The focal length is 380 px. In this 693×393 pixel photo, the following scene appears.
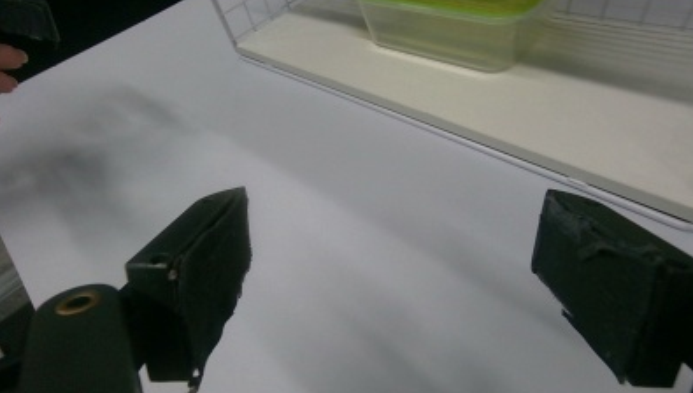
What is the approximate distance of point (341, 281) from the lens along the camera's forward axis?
0.675 ft

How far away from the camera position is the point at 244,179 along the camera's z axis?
0.896 ft

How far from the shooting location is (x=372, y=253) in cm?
21.3

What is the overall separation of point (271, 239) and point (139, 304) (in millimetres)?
169

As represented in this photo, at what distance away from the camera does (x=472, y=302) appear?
184mm

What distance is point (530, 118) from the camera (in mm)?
234

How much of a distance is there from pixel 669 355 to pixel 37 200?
38.9cm

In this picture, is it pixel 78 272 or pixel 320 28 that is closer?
pixel 78 272

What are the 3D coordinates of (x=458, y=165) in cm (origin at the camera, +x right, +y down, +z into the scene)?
(7.2, -2.0, 24.2)

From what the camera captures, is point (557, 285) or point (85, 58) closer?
point (557, 285)

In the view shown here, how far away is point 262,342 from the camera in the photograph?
0.631 ft

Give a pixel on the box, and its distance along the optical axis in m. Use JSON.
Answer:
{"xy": [457, 18], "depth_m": 0.244}

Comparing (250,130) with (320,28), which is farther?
(320,28)

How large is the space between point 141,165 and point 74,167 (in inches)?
2.71

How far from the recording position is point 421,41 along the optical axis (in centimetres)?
29.1

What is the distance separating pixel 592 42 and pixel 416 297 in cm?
23.0

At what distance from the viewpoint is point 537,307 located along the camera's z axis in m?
0.176

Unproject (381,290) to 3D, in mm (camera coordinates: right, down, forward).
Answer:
(18, 49, 198)
